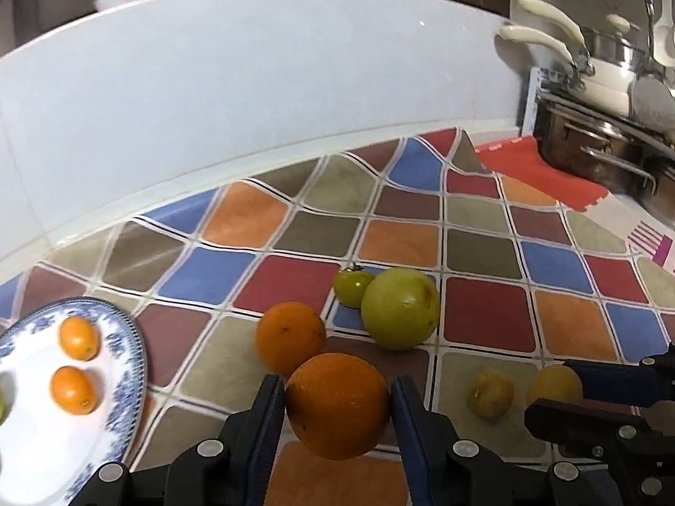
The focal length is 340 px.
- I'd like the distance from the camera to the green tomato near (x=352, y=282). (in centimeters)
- 22.7 cm
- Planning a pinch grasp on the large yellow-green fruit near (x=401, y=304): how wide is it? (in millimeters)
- 46 mm
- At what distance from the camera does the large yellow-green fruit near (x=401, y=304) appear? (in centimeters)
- 18.7 cm
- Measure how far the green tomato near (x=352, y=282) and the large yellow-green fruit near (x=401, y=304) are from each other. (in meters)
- 0.050 m
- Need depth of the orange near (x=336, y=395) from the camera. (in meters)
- 0.112 m
